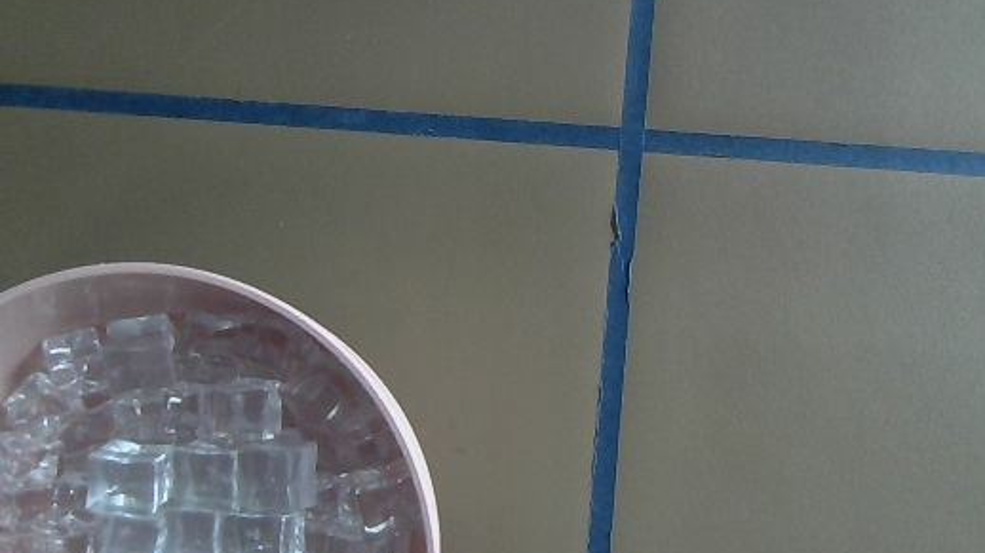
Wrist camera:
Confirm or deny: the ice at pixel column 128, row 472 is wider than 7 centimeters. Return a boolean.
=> False
